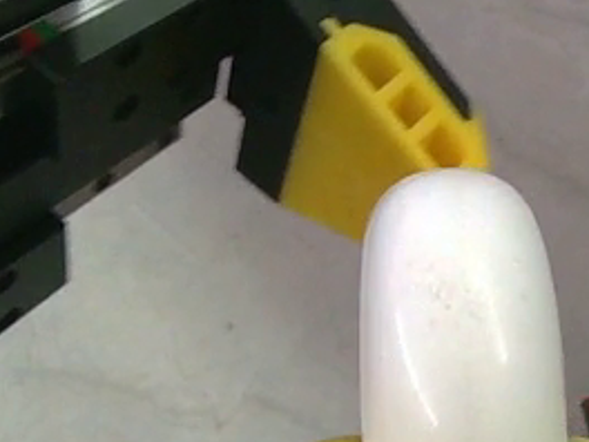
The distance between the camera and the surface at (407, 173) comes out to 0.187 metres.
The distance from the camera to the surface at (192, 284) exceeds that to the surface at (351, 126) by 0.296 metres.
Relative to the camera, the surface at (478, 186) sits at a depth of 0.088 metres.
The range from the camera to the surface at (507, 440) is 0.077 metres.
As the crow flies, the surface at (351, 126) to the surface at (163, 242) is 0.336 metres.
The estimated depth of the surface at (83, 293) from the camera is 0.509 metres.
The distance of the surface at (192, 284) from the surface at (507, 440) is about 0.418 metres.
